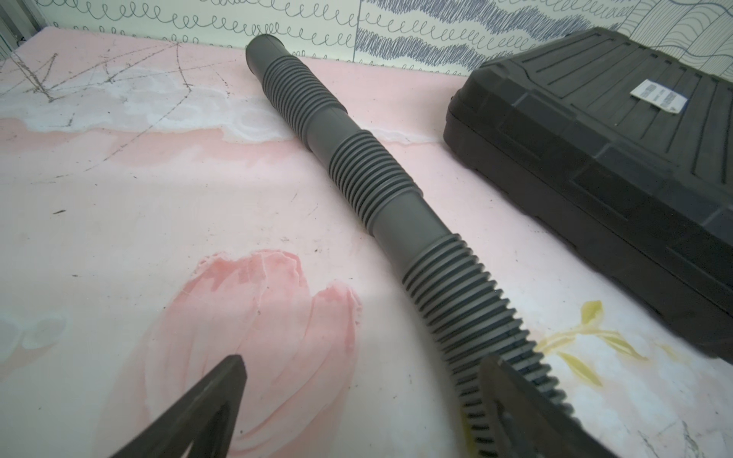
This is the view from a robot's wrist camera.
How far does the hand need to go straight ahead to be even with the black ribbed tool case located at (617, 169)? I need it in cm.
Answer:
10.8
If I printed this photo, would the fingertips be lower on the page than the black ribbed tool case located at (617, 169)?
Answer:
yes
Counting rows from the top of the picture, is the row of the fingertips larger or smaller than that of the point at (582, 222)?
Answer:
larger
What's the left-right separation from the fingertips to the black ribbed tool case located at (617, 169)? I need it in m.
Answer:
right: 0.173
